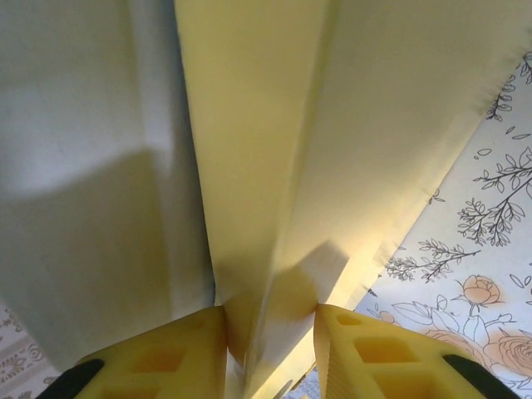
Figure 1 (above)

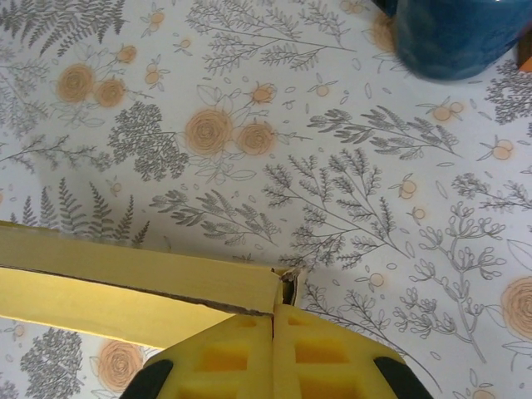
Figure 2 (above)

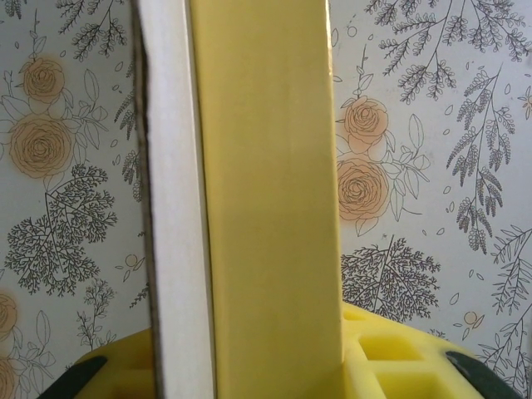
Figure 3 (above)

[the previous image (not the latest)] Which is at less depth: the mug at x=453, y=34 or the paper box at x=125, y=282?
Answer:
The paper box
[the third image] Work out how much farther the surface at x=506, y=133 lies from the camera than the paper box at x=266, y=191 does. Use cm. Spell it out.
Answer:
Thirteen centimetres
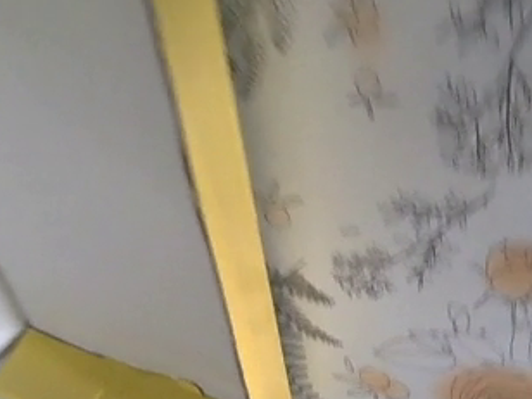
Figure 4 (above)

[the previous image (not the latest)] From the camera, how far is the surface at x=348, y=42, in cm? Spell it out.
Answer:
Nineteen centimetres
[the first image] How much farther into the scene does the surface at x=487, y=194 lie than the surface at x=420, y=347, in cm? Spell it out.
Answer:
Eight centimetres
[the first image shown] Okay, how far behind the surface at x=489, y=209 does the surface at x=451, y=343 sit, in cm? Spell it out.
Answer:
Five centimetres
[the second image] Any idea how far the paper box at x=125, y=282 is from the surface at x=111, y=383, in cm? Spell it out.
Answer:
Twenty centimetres
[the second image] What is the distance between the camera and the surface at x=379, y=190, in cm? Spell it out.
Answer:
Twenty-three centimetres
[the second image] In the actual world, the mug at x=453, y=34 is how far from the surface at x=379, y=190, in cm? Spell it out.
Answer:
Eleven centimetres
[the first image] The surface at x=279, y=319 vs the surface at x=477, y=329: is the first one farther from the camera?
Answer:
No
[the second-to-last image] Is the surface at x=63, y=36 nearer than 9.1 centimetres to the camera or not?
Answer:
No
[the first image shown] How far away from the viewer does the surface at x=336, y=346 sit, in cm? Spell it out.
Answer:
Seven centimetres
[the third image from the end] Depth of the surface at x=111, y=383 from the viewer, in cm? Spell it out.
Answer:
Twenty-five centimetres
